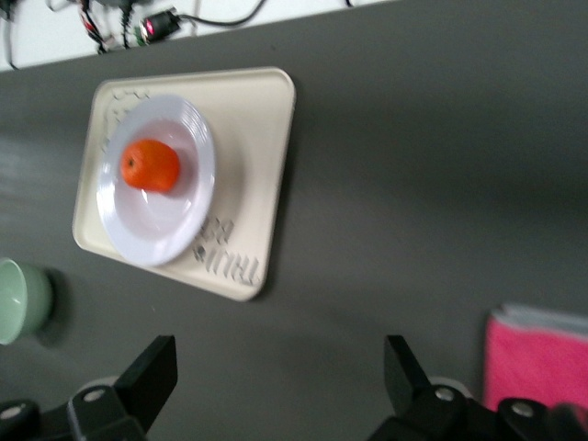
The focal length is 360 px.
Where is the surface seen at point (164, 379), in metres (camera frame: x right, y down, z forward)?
(-0.052, 0.062, 0.139)

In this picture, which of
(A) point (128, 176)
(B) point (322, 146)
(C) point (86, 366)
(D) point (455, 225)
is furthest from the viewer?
(C) point (86, 366)

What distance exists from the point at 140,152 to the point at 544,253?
427 mm

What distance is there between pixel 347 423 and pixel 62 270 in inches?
20.74

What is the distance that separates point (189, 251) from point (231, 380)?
0.166m

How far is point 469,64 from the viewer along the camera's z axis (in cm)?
31.5

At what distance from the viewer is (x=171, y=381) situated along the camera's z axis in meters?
0.147

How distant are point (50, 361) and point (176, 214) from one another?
372 millimetres

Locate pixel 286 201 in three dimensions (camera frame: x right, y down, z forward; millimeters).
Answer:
(-12, -22, 395)

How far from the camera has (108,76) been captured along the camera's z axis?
579mm

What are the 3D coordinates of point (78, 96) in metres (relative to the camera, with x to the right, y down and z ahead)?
(-0.383, -0.219, 0.617)

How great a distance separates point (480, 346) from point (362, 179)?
181 millimetres

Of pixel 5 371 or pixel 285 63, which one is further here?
pixel 5 371

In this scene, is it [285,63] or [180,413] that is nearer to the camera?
[285,63]

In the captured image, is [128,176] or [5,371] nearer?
[128,176]

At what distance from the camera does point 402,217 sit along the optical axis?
13.08 inches

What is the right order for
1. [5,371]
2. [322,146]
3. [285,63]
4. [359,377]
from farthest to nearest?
[5,371] > [285,63] > [322,146] > [359,377]

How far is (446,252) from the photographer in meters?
0.312

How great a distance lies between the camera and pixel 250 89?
1.414 ft

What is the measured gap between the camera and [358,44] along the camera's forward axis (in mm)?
369

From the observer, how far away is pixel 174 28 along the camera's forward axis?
515 mm

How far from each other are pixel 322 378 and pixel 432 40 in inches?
13.56

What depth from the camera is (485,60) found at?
309mm
